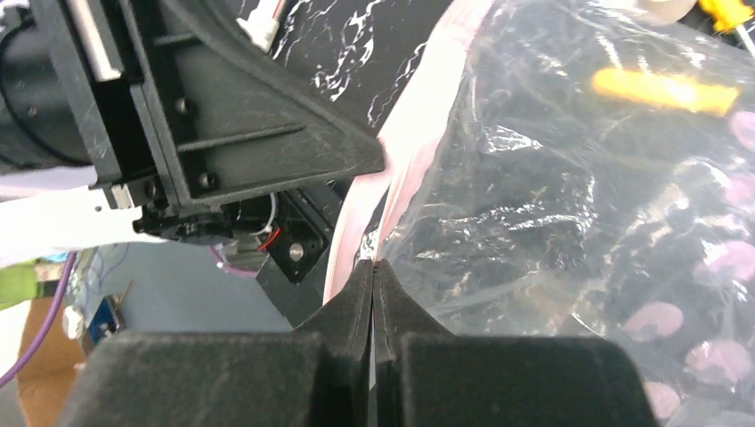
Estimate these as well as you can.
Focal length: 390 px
How far left or right of the fingertips is the pink strip at (418, 142)? (Unit: mm) Return JSON. Use signs: + is right.
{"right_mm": 17}
How far ahead along the tool axis is the pink strip at (418, 142) from the TCP? (Unit: mm) Return JSON.
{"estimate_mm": 29}
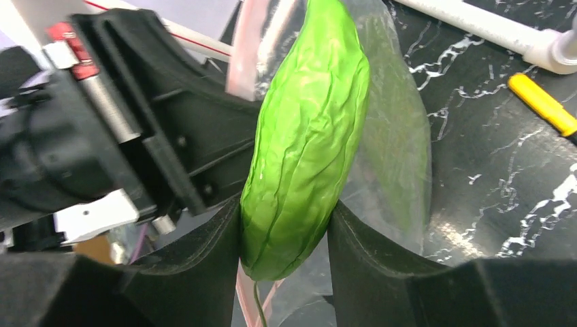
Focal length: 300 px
How far left or right of the fingertips is the yellow-handled screwdriver? (Unit: mm) Return JSON. Positive means right.
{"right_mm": 271}
How far ahead along the tool axis is the yellow-handled screwdriver from the TCP? (Unit: mm) Return JSON.
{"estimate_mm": 163}
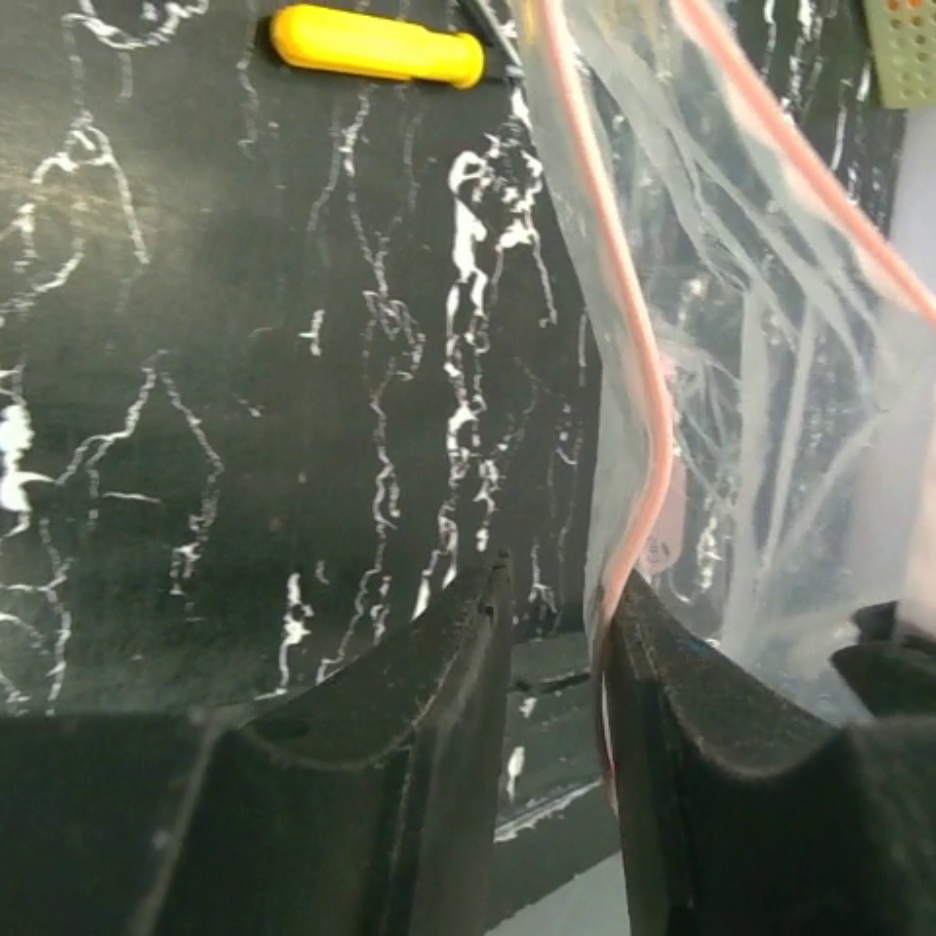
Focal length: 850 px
How far left or right of the fingertips is the yellow-handled screwdriver at (367, 43)? (Unit: mm) Return JSON. Positive means right.
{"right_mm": -64}
How far ahead along the tool axis is the yellow-handled screwdriver at (367, 43) from the TCP? (Unit: mm) Return JSON.
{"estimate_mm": 208}
